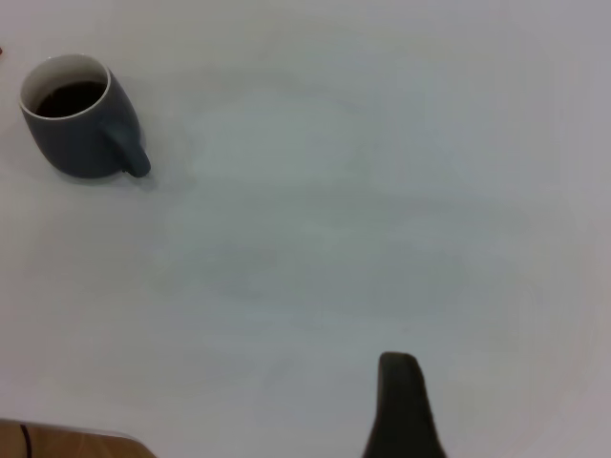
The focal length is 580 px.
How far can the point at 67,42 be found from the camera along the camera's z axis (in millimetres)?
674

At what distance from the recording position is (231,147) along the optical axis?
60.6 cm

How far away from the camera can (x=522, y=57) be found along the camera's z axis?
0.68m

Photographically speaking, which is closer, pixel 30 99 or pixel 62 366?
pixel 62 366

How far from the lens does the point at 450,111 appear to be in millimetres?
637

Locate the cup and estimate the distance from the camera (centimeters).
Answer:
[81,119], 51.9 centimeters

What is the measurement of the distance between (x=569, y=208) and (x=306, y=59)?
32.6 cm

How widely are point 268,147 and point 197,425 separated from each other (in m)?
0.29

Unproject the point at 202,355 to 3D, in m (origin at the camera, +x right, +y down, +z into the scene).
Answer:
(-0.083, 0.104, 0.496)

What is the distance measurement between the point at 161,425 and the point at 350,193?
27.7 centimetres

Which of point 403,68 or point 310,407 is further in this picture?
point 403,68

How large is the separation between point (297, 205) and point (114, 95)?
19.8 centimetres

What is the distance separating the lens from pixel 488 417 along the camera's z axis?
0.48 metres

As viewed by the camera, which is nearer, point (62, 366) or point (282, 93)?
point (62, 366)

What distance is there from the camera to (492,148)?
613 mm

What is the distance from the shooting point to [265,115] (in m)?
0.63

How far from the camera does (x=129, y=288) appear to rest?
0.53m

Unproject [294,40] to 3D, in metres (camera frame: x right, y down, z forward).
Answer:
(-0.007, -0.228, 0.685)
